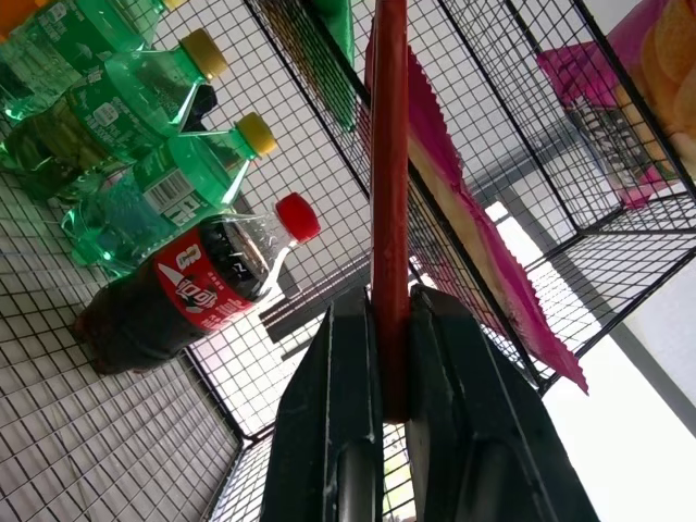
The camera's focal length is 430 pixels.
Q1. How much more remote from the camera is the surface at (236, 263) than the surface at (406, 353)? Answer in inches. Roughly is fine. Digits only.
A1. 6

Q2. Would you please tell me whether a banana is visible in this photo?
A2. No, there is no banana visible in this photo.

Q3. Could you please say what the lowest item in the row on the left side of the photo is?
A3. It is a plastic bottle of cola with a red label and a red cap.

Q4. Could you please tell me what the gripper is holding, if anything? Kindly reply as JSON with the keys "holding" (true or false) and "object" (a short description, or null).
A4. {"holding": true, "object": "a long, thin red object"}

